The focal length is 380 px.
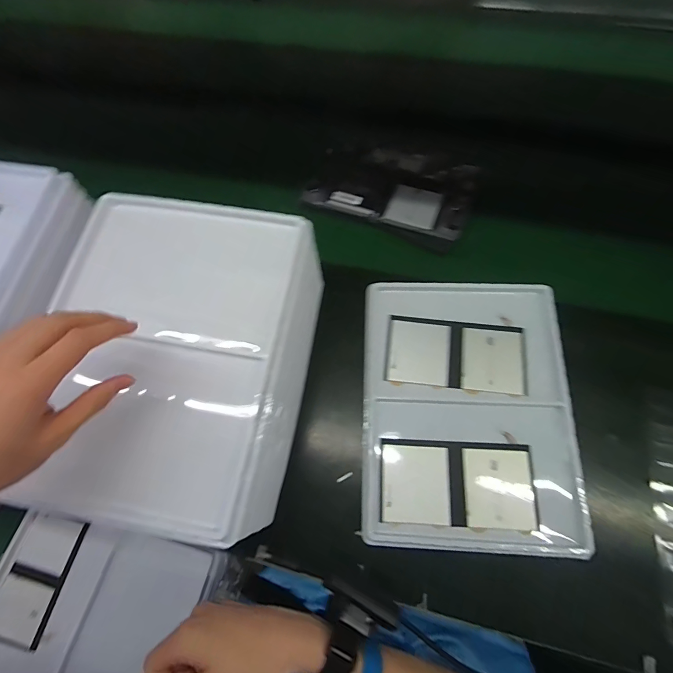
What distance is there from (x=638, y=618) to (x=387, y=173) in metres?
0.628

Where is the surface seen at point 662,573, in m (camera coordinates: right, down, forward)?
(0.336, 0.244, 0.390)

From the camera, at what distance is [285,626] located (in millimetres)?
322

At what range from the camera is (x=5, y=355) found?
253mm

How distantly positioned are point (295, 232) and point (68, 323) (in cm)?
22.3

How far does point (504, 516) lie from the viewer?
0.421 m

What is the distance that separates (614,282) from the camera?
733mm

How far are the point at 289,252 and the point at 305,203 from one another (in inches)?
9.26

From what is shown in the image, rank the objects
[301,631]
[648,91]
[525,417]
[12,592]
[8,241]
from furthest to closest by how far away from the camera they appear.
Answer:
[648,91], [12,592], [525,417], [8,241], [301,631]

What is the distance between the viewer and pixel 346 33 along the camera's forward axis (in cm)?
100.3

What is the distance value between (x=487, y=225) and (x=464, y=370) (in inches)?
25.64

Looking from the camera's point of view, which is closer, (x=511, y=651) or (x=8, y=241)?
(x=8, y=241)

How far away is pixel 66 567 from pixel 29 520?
9.6cm

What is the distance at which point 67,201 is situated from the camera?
41.7cm

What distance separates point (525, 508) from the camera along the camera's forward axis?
0.420 metres

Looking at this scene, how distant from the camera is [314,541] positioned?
43.3 centimetres

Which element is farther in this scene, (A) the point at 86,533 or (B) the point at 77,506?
(A) the point at 86,533

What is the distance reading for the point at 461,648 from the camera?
1.445 feet

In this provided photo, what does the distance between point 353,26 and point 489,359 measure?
1.004 metres

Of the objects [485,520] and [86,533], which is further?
[86,533]

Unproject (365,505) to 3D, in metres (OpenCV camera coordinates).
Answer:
(0.033, 0.195, 0.434)

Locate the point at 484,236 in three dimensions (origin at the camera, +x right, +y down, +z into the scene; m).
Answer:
(0.389, -0.263, 0.994)

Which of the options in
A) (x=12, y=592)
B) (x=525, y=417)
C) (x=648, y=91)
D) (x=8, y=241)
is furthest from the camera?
(x=648, y=91)
